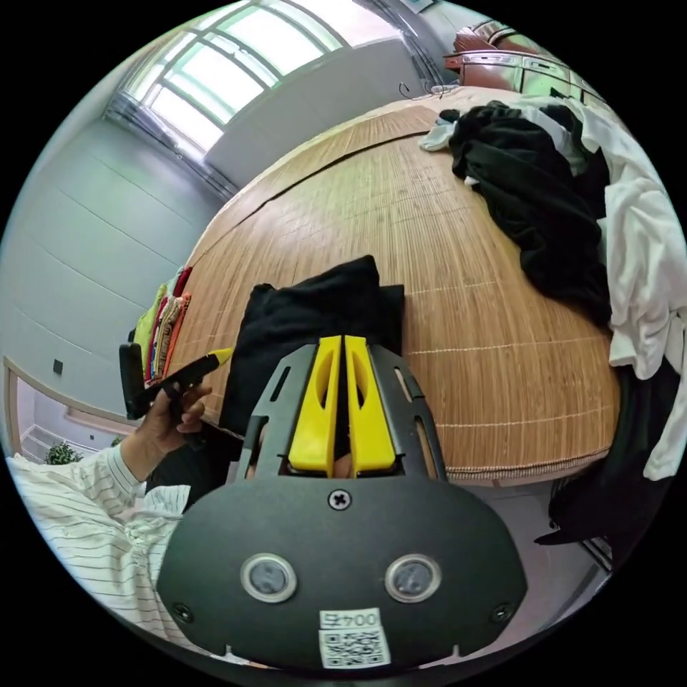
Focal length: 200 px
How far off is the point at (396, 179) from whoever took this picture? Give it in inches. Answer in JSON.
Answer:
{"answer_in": 12.4}
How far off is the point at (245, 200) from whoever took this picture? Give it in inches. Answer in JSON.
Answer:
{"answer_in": 37.2}
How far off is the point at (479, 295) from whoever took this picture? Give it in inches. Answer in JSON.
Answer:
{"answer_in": 7.0}
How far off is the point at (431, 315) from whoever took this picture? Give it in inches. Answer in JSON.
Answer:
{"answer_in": 7.8}
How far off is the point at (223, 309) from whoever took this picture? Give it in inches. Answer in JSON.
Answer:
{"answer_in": 18.6}
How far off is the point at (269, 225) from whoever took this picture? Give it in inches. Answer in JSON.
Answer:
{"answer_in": 20.9}
